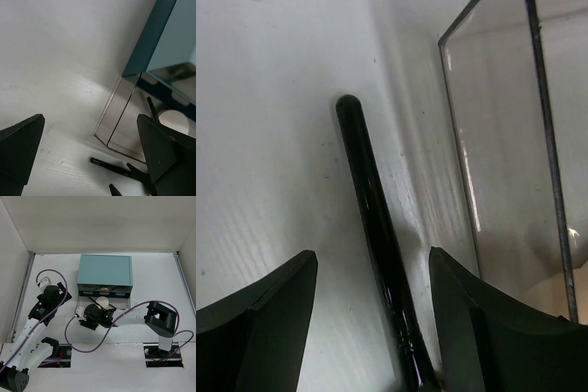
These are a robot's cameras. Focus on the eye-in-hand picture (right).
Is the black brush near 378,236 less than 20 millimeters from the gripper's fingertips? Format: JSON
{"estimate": true}
